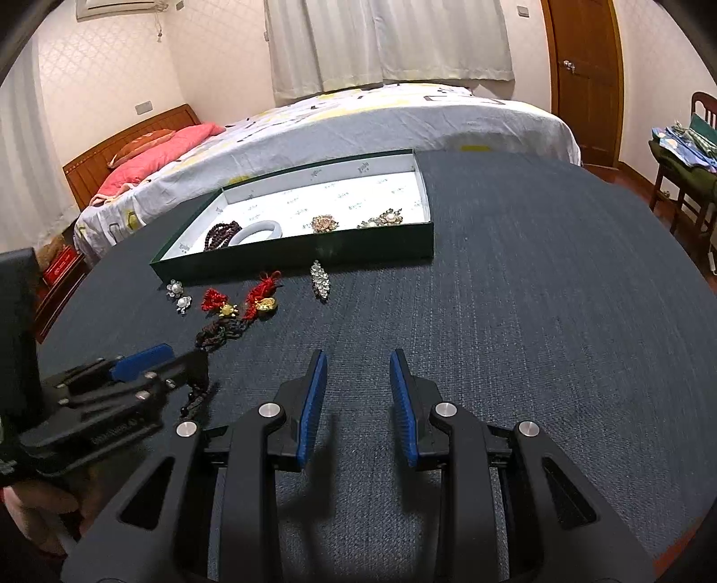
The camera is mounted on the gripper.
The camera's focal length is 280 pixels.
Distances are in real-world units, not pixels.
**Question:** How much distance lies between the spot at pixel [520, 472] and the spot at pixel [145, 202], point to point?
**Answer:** Somewhere around 43.1 inches.

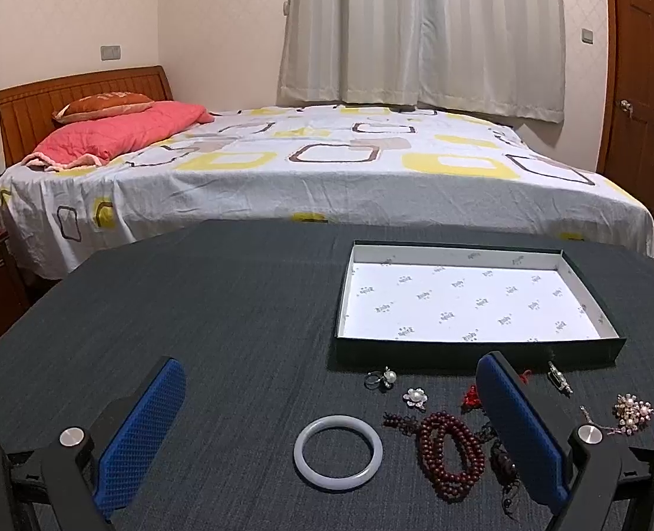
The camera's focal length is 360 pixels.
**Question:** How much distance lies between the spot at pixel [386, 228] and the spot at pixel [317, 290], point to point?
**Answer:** Somewhere around 10.5 inches.

